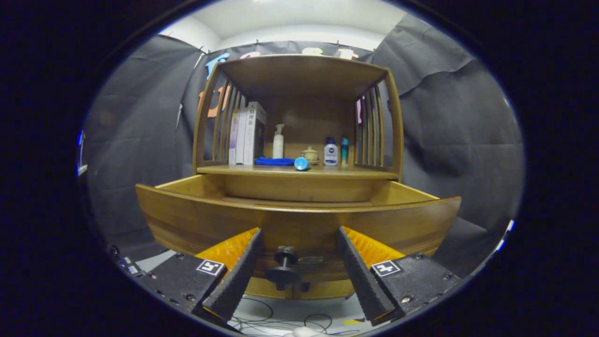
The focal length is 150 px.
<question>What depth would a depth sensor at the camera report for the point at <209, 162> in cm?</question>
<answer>38.5 cm</answer>
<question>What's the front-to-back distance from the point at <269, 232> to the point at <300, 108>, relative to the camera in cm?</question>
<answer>50.7 cm</answer>
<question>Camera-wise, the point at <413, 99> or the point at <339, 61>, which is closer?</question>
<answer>The point at <339, 61></answer>
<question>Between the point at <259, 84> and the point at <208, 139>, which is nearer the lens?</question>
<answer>The point at <259, 84></answer>
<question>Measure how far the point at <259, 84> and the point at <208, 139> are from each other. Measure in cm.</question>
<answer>66.7 cm</answer>
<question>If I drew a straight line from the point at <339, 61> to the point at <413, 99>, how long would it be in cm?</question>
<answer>66.0 cm</answer>
